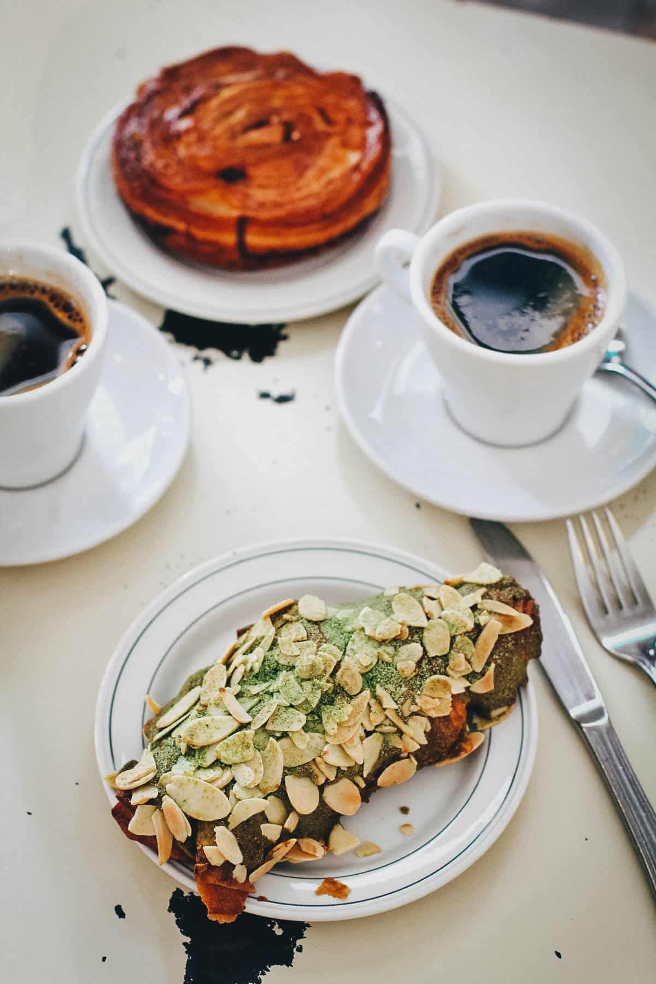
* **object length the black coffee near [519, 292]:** 6.7 cm
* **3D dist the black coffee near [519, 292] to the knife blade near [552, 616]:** 12.7 cm
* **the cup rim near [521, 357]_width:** 8.0 cm
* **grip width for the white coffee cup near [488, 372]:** 7.9 cm
